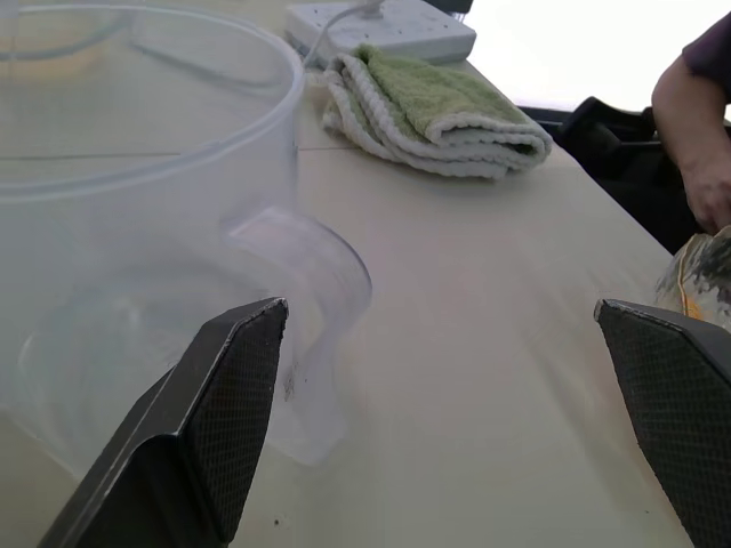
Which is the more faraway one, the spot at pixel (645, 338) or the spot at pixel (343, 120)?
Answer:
the spot at pixel (343, 120)
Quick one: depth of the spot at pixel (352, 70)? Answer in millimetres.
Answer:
approximately 328 millimetres
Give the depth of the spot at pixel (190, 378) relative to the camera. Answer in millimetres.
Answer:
approximately 62 millimetres
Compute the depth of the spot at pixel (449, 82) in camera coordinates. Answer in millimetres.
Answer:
approximately 353 millimetres
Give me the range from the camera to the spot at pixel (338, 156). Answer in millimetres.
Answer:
approximately 295 millimetres
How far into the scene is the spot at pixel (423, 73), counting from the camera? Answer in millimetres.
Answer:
approximately 356 millimetres
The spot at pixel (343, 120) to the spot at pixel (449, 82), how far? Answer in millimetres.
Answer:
approximately 107 millimetres
